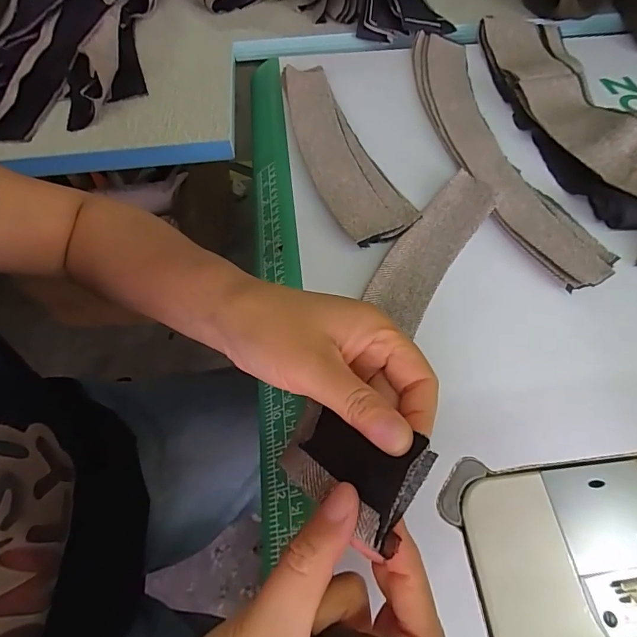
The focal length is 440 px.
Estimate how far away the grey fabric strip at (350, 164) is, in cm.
44.4
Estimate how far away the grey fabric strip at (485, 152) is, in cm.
45.3
